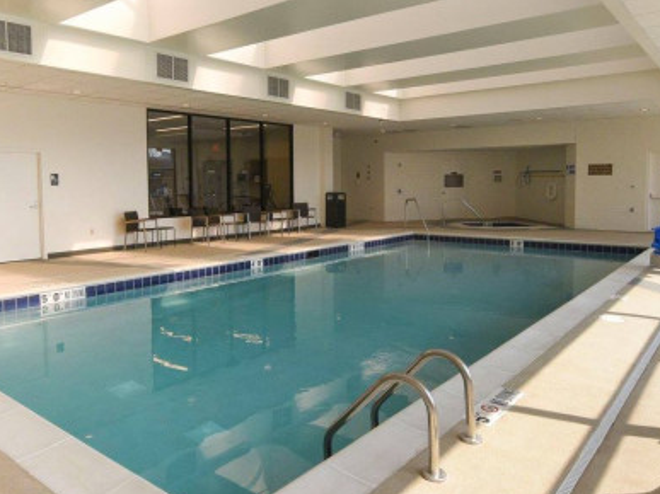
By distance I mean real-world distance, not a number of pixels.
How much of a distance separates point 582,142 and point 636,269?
6263 millimetres

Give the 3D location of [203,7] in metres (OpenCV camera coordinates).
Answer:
(-1.37, -2.59, 5.82)

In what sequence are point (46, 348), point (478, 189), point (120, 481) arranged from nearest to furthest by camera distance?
1. point (120, 481)
2. point (46, 348)
3. point (478, 189)

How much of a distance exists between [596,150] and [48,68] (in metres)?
11.5

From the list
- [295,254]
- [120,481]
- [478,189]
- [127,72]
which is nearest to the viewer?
[120,481]

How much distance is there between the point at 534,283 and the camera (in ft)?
26.2

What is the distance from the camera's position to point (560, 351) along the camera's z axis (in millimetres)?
3940

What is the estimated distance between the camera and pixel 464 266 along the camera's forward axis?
9386mm

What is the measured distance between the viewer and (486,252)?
36.2 feet

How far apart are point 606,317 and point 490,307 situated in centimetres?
175

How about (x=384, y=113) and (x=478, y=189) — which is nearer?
(x=384, y=113)

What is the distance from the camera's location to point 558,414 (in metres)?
2.90

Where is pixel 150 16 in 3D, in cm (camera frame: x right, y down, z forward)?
(-220, -284, 659)

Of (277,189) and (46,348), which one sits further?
(277,189)

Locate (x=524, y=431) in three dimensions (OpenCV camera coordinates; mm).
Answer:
(913, 867, 2705)

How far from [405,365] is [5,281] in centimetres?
508

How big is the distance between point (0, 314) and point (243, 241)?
554 centimetres

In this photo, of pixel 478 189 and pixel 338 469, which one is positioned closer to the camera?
pixel 338 469

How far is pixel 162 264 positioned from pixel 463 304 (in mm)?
4221

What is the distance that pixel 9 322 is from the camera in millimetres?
5610

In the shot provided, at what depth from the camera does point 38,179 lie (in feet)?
27.7

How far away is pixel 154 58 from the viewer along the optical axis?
7175 millimetres

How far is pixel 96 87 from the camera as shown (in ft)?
25.0
